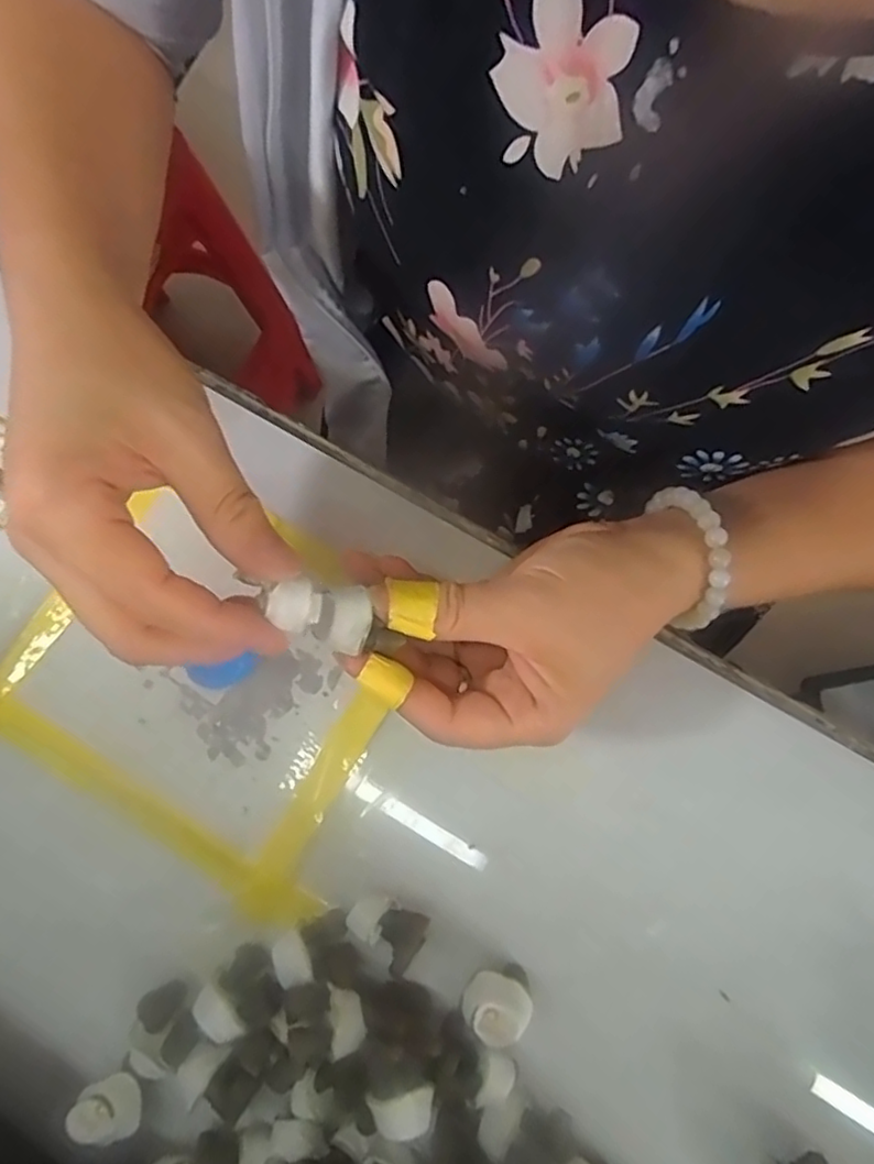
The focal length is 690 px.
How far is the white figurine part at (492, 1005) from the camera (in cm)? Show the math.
Edge pixels: (496, 971), (496, 1049)
Actual size ≈ 2.8 cm
Size in the image = 1049 - 971 = 78 px
Distance = focal length * actual size / size in the image = 690 * 2.8 / 78 = 24.8 cm
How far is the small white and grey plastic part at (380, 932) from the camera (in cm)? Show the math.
Edge pixels: (351, 908), (418, 952)
Actual size ≈ 3.0 cm
Size in the image = sqrt((418 - 351)^2 + (952 - 908)^2) = 80 px
Distance = focal length * actual size / size in the image = 690 * 3.0 / 80 = 25.9 cm
